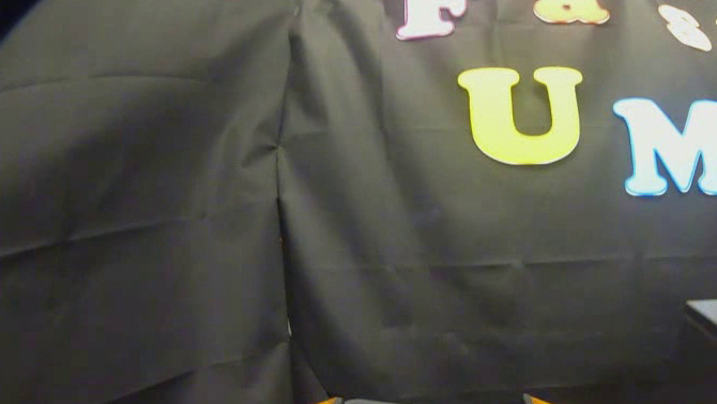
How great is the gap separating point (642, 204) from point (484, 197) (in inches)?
16.45

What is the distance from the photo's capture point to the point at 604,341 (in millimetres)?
665

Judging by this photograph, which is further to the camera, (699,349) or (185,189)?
(185,189)

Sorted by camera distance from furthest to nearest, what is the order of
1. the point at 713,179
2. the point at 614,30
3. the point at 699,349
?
the point at 614,30
the point at 713,179
the point at 699,349

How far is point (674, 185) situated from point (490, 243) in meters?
0.53

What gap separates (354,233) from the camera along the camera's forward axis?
35.00 inches

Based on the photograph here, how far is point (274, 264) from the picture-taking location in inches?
34.42

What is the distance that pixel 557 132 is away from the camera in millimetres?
789

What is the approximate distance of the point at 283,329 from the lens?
2.809ft

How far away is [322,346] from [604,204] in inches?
33.96

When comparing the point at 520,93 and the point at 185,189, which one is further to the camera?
the point at 520,93

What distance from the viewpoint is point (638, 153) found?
685 mm

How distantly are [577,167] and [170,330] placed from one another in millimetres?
1038

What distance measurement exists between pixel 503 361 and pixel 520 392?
12.3 cm

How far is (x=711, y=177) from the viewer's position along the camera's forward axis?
0.56 m

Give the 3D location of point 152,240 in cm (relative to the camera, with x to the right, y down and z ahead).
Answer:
(-43.1, 6.2, 63.3)

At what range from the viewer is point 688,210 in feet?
1.95

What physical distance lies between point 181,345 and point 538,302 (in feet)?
2.81

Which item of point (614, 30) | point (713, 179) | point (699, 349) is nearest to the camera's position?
point (699, 349)

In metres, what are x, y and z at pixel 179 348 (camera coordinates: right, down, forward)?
(-0.405, 0.320, 0.620)

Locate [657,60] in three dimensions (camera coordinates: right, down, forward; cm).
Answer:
(77.9, -53.9, 65.2)

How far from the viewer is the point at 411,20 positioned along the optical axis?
37.80 inches

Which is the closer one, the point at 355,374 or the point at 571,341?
the point at 571,341
